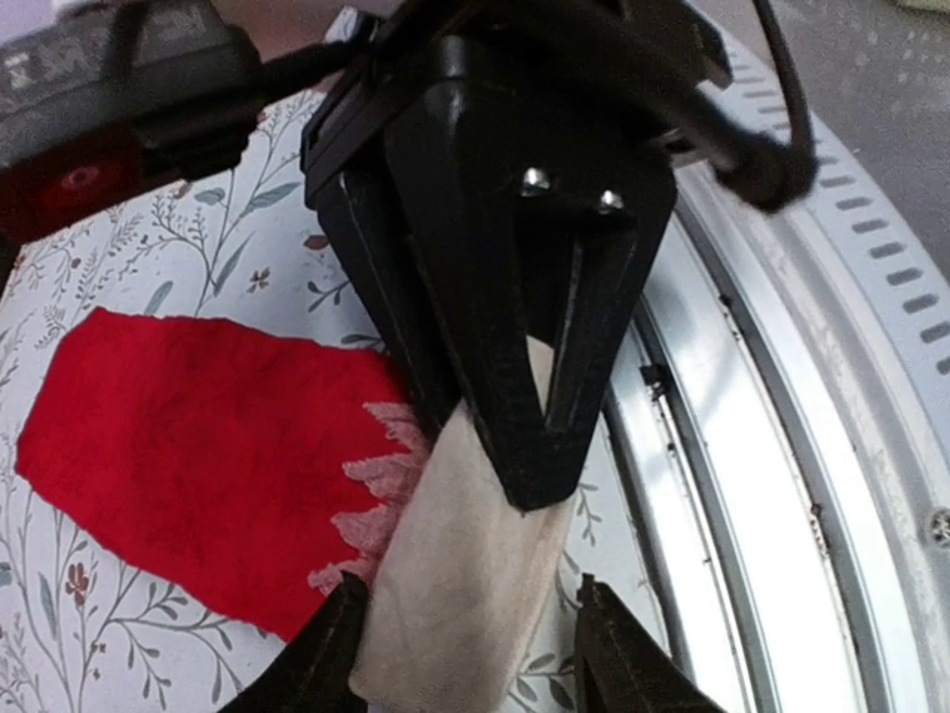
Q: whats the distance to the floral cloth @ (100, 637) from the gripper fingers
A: 133mm.
